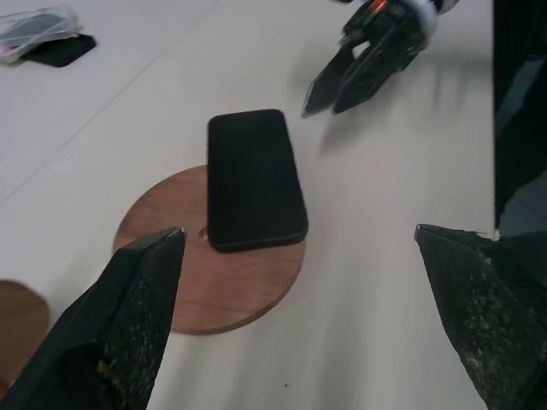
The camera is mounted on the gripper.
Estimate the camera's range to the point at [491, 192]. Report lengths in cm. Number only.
26.1

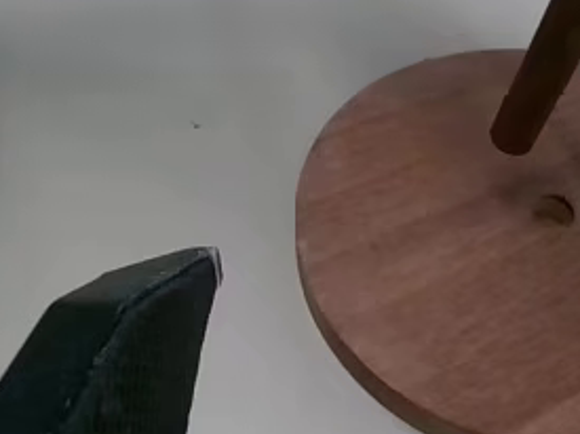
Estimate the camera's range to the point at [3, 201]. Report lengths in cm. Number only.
23.9

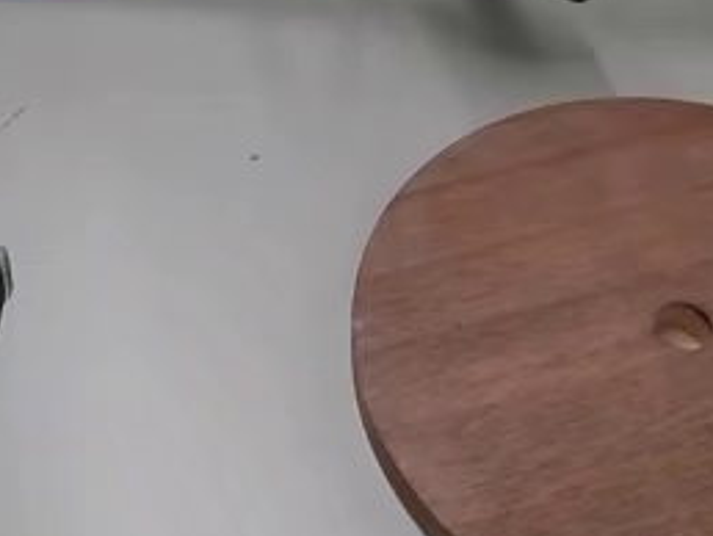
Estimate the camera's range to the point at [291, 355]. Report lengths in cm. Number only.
24.1

